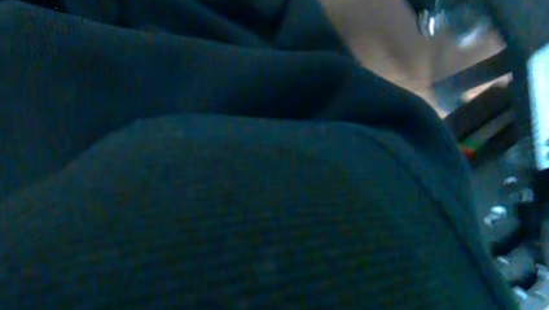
**Question:** What's the camera-distance offset of point (368, 29) beyond point (145, 11)? No need to be exact.
**Answer:** roughly 43mm

**Question:** Distance of point (361, 20) from the lens? No need to be exact.
**Answer:** roughly 216mm

**Question:** Camera distance of point (345, 46)? No need to be exact.
**Answer:** roughly 214mm

